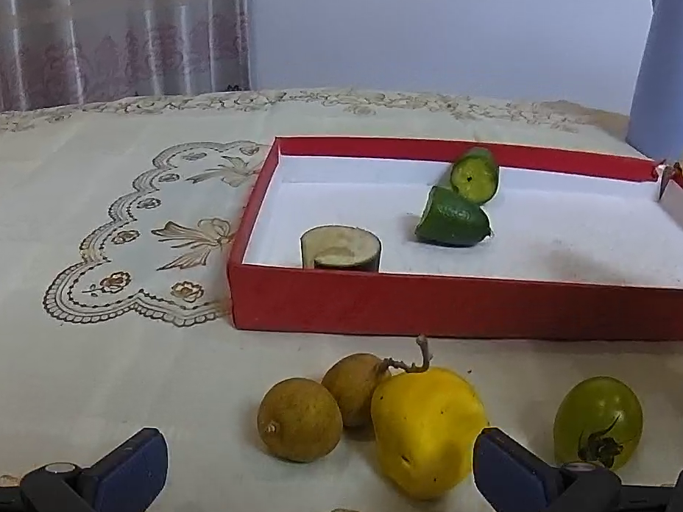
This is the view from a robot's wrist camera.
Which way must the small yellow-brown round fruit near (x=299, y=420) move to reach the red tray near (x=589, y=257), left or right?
right
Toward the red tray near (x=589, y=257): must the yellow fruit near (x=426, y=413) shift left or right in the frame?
right
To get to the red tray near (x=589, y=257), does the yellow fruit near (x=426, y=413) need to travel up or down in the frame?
up
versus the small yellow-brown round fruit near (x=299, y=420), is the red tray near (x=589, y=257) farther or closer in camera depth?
farther
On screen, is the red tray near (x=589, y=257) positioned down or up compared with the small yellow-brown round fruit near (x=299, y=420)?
up
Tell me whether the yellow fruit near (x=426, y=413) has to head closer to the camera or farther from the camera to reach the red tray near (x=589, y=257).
farther
